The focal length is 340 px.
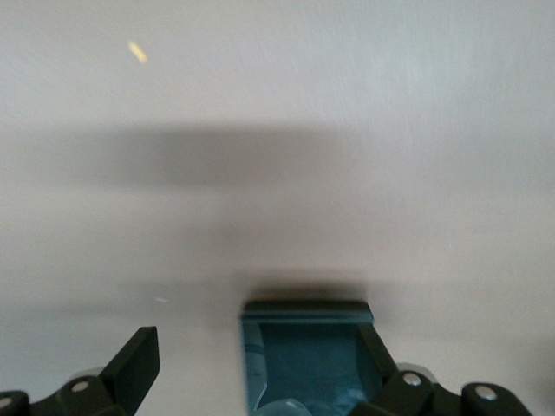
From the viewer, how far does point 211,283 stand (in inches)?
7.51

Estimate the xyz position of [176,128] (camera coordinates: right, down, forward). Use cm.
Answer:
(-5.2, -4.1, 16.8)

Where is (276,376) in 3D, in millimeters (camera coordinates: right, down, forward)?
(-2, 95, 190)

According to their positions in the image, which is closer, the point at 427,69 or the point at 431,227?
the point at 427,69

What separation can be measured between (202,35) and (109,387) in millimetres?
149

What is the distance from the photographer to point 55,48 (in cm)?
16.1

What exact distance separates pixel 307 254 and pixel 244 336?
0.06m

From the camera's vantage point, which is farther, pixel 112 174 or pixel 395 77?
pixel 112 174

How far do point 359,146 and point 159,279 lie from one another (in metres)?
0.13

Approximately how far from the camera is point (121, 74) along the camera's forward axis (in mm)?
162

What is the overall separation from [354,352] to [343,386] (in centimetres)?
2.5

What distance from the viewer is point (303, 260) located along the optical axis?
7.22 inches

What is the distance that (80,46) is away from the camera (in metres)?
0.16

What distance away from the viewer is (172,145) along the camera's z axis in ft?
0.56

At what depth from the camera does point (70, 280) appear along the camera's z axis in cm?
19.6

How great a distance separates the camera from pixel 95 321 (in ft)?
0.66

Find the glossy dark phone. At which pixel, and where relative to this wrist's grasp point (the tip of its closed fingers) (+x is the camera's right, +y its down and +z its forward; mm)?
(308, 355), offset (27, 21, 21)
